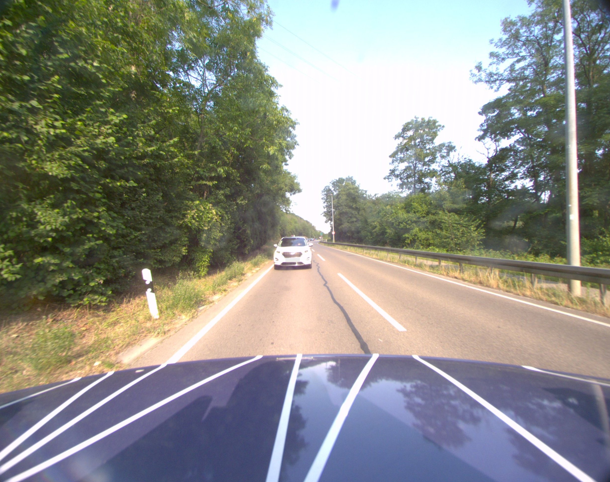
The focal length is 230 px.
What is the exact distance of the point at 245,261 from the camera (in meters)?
15.8

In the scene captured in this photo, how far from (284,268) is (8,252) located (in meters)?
10.1

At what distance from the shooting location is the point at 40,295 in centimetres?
372

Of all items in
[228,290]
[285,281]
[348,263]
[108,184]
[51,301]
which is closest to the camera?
[51,301]

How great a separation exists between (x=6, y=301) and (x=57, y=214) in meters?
1.48

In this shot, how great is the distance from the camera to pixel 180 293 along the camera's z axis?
525 centimetres

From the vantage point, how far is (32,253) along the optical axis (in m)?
3.57

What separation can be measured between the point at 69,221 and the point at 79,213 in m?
0.61

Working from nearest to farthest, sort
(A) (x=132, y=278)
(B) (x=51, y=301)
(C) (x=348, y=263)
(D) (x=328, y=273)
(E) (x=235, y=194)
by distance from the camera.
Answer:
(B) (x=51, y=301)
(A) (x=132, y=278)
(D) (x=328, y=273)
(E) (x=235, y=194)
(C) (x=348, y=263)

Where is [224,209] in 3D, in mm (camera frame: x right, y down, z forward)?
(-3647, -1407, 10181)

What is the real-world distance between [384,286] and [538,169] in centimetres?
1933

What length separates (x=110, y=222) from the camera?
4613mm

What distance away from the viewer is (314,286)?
25.3ft

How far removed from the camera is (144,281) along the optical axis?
644 cm

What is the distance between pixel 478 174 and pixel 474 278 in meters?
22.6

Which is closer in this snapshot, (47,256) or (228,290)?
(47,256)

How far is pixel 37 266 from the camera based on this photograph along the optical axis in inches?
139

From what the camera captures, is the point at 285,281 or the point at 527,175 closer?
the point at 285,281

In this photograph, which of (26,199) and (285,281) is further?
(285,281)

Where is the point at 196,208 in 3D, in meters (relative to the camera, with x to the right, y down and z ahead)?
(-3.75, -1.10, 7.72)

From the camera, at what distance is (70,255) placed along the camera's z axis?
384 centimetres

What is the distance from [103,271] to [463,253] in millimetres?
19025

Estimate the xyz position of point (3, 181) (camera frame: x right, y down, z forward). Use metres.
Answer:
(-4.11, -0.81, 2.98)
